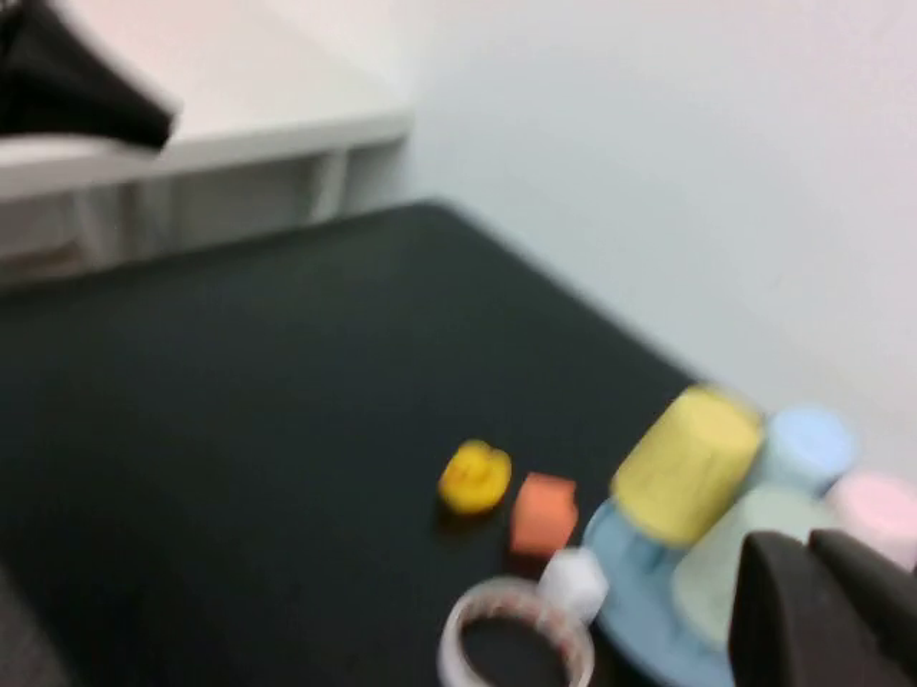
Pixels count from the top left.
[request] How much distance separates the camera from the yellow duck in centimeters? Digits only.
[reply] 58.2
[request] need width of the yellow duck
(in centimeters) Digits only.
[reply] 4.3
[request] distance camera the yellow cup
(in centimeters) Digits only.
[reply] 52.4
